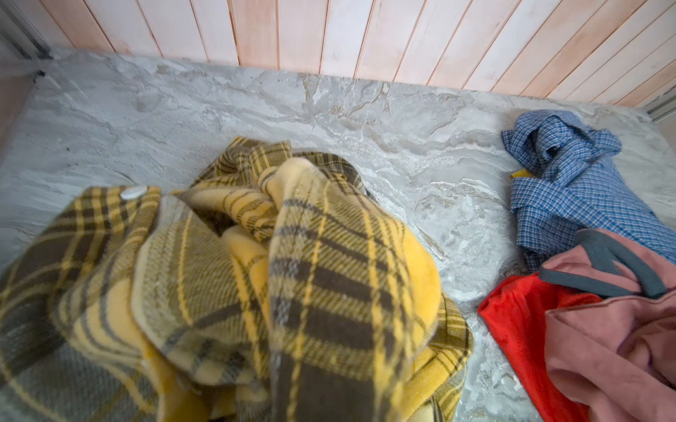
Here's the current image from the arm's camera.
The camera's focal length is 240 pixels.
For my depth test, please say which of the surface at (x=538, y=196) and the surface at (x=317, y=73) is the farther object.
the surface at (x=317, y=73)

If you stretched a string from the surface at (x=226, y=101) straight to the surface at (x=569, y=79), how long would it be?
~0.648 m

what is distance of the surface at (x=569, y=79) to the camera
~0.472 m

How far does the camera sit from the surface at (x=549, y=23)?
~0.381 m

